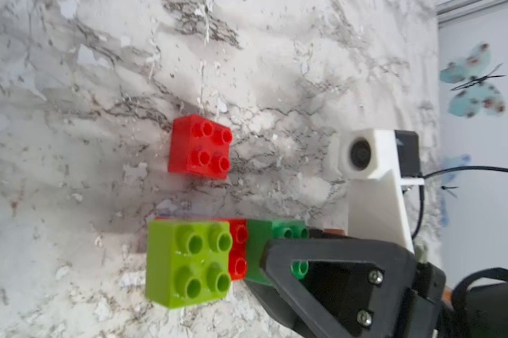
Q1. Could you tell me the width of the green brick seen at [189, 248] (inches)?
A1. roughly 1.4 inches

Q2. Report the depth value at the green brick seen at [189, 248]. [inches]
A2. roughly 5.7 inches

